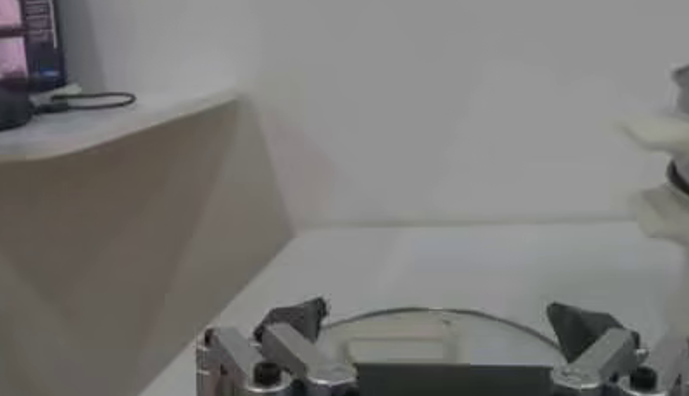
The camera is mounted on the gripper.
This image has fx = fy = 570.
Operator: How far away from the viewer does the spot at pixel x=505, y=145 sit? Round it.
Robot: ~73 cm.
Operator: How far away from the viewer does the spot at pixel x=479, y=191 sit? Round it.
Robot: ~75 cm.
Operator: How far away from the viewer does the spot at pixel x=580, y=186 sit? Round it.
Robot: ~71 cm.
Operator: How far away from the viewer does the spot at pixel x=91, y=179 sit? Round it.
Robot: ~95 cm.
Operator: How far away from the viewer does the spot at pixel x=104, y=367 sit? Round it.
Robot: ~104 cm.
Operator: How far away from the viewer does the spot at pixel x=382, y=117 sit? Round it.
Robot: ~77 cm.
